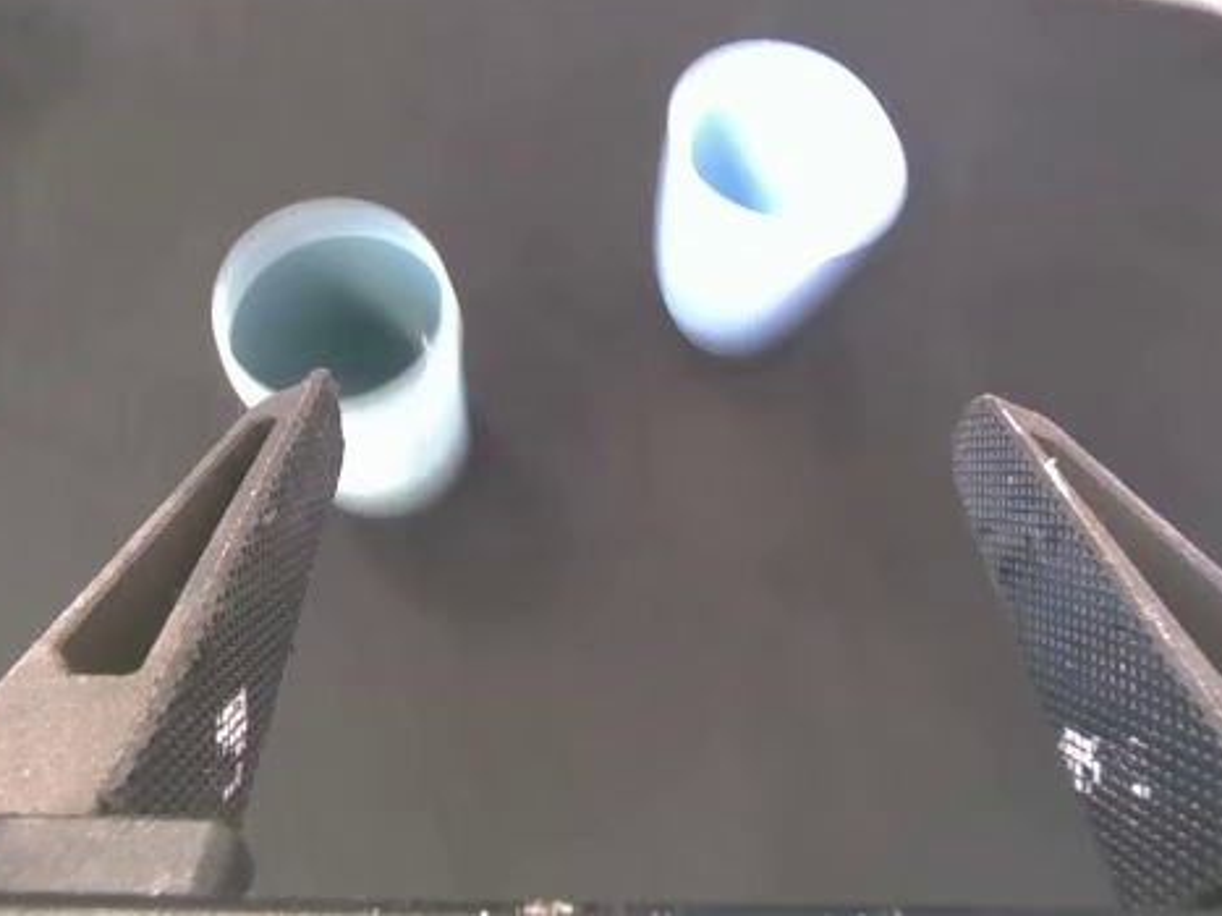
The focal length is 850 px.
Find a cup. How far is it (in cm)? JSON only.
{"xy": [336, 302], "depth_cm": 30.3}
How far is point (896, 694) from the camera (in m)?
0.33
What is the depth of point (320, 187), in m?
0.38
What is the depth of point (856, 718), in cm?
32.8
